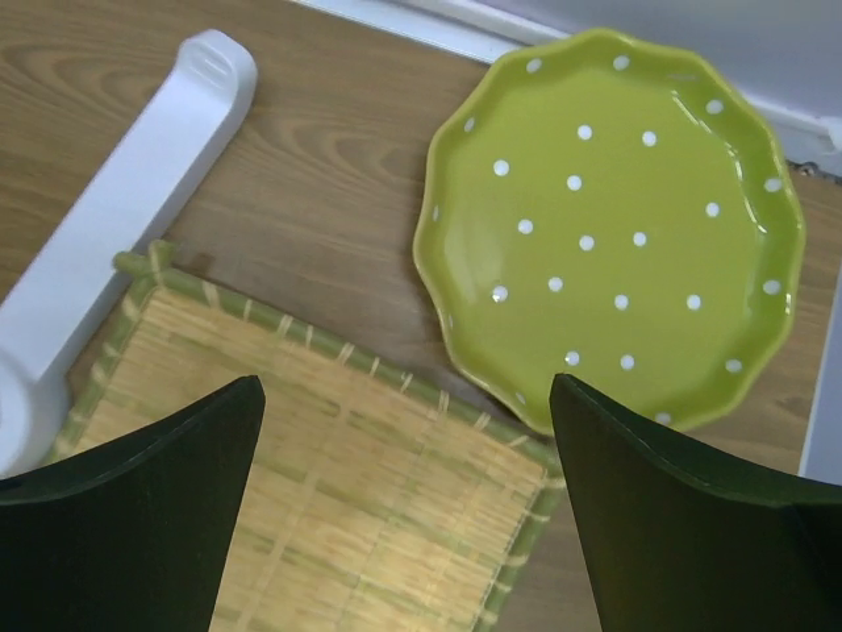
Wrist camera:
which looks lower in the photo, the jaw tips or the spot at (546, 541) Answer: In the photo, the spot at (546, 541) appears lower than the jaw tips.
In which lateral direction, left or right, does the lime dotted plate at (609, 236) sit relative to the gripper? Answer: Easy: right.
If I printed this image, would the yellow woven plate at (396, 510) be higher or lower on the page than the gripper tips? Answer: The yellow woven plate at (396, 510) is lower in the image.
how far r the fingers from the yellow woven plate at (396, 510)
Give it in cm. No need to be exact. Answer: I'd put it at 12 cm.
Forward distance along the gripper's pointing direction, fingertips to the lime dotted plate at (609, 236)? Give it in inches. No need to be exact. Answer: 5 in in the pointing direction.
